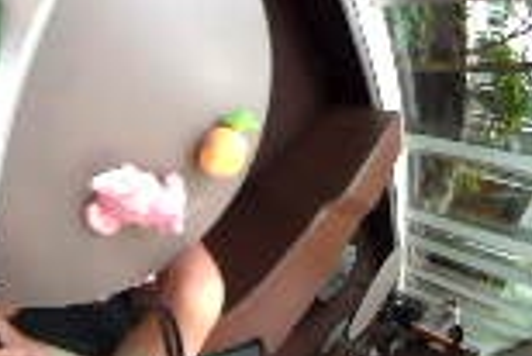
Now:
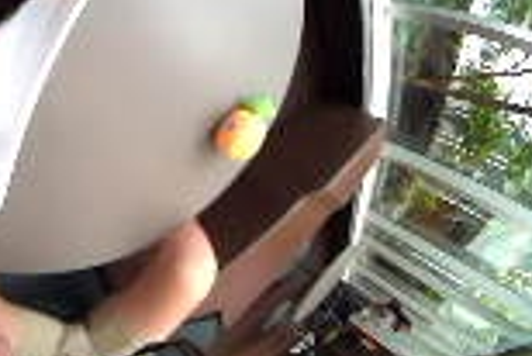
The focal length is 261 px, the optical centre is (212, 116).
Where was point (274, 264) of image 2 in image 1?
[310, 281]
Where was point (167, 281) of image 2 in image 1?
[179, 308]
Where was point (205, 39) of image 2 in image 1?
[168, 68]
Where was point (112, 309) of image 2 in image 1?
[135, 342]
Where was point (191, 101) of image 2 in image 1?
[168, 128]
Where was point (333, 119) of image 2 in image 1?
[344, 123]
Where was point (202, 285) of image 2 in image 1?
[211, 308]
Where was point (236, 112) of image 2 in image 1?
[215, 131]
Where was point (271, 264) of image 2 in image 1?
[306, 282]
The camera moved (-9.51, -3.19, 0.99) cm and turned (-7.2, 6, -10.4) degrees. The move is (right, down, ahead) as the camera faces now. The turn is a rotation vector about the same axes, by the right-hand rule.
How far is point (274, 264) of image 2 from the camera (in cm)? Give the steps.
Match in image 1: (310, 281)
Lens distortion: too large to triangulate
Estimated depth: about 105.4 cm
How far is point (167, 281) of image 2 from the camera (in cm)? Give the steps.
Match in image 1: (179, 308)
Lens distortion: too large to triangulate
Estimated depth: about 49.7 cm
